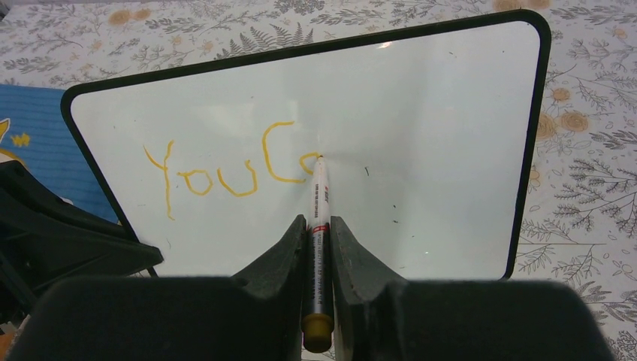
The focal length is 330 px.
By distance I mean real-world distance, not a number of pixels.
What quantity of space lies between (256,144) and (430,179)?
0.402ft

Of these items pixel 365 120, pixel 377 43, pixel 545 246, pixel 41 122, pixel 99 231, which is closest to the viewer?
pixel 377 43

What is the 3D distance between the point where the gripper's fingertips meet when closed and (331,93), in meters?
0.092

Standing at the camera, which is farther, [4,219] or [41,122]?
[41,122]

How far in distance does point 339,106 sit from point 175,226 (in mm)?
156

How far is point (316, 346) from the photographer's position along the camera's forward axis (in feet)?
0.292

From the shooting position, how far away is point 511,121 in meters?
0.205

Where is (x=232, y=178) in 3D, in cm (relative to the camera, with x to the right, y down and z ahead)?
(-6.3, -0.4, 23.1)

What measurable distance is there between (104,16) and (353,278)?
0.681 m

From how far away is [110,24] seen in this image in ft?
1.769

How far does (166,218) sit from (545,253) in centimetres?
34.0

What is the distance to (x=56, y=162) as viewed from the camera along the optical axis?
41.0 centimetres

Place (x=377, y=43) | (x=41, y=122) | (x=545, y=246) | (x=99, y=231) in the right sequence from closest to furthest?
(x=377, y=43) < (x=99, y=231) < (x=545, y=246) < (x=41, y=122)

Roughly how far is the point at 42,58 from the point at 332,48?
1.894ft

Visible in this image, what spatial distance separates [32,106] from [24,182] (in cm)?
33.1

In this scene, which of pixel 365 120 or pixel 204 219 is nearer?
pixel 365 120

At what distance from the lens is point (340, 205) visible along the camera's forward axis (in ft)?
0.791

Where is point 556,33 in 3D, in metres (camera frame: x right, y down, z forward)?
(0.308, -0.198, 0.422)

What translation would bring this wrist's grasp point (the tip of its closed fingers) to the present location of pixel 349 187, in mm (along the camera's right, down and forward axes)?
(21, -16, 84)

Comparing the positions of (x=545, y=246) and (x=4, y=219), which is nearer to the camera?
(x=4, y=219)

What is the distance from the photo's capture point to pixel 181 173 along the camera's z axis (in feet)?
0.754

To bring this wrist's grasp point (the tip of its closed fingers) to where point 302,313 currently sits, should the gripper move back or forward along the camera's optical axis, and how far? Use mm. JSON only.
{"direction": "back", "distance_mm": 55}

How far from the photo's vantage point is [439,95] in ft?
0.657

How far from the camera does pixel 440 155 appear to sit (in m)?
0.219

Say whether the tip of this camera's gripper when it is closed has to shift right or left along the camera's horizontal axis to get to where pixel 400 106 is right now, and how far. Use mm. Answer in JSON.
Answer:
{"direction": "right", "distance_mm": 50}

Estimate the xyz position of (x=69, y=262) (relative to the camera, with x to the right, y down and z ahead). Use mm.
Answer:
(-183, 56, 233)

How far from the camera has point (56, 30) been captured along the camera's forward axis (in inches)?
21.62
